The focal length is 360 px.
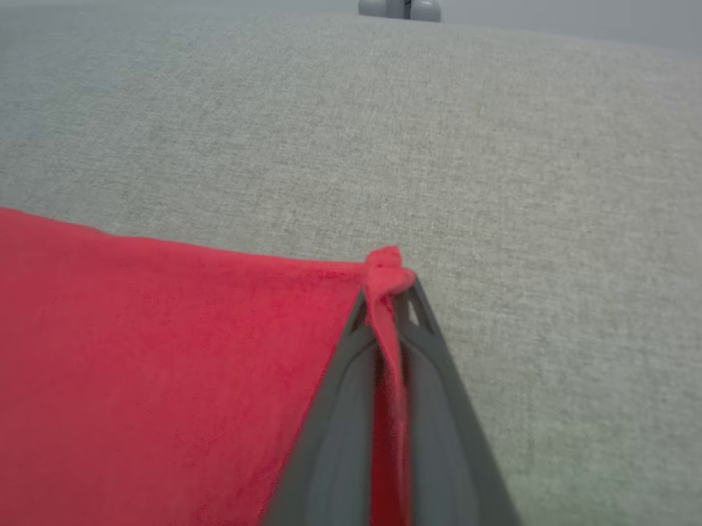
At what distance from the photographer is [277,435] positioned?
0.316 ft

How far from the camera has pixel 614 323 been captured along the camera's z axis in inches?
4.09

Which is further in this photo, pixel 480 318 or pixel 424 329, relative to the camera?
pixel 480 318

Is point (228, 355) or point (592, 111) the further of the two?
point (592, 111)

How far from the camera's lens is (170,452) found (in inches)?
3.89

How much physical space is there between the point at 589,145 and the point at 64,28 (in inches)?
12.79

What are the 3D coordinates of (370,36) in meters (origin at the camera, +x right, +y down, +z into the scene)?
(0.011, -0.131, 0.204)

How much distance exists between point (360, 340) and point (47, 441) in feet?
0.312

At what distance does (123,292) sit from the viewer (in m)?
0.125

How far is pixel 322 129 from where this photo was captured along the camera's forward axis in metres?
0.161

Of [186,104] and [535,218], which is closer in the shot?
[535,218]

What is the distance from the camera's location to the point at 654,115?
14.8 cm

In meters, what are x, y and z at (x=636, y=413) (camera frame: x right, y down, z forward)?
(0.081, 0.044, 0.092)

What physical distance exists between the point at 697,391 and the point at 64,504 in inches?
7.00

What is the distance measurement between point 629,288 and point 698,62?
169 millimetres

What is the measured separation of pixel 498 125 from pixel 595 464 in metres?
0.133

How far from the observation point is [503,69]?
0.175 metres

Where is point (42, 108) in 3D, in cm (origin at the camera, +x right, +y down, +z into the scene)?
(-15.7, -7.9, 19.3)

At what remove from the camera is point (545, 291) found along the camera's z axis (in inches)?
4.39

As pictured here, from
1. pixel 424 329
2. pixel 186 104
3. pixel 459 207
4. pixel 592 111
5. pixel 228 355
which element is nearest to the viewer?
pixel 424 329

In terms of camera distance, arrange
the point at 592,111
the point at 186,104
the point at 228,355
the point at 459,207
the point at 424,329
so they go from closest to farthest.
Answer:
the point at 424,329
the point at 228,355
the point at 459,207
the point at 592,111
the point at 186,104

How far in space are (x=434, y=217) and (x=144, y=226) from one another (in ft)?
0.358

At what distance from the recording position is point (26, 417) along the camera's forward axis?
0.108 metres
